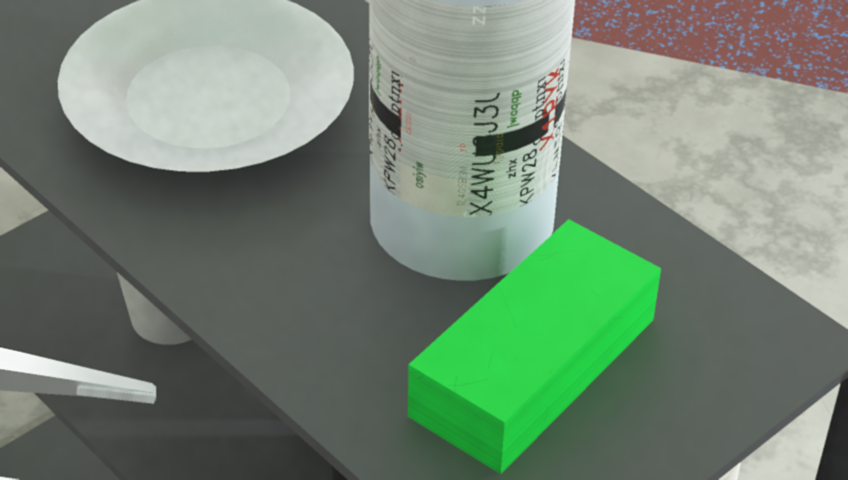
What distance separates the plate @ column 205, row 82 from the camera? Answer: 0.93 meters
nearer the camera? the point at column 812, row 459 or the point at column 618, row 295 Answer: The point at column 618, row 295
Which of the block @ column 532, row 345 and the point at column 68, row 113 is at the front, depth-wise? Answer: The block @ column 532, row 345
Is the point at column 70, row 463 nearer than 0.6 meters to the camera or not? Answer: No
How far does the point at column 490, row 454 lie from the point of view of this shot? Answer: 0.75 meters
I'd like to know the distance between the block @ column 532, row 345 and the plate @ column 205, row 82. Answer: 0.26 meters
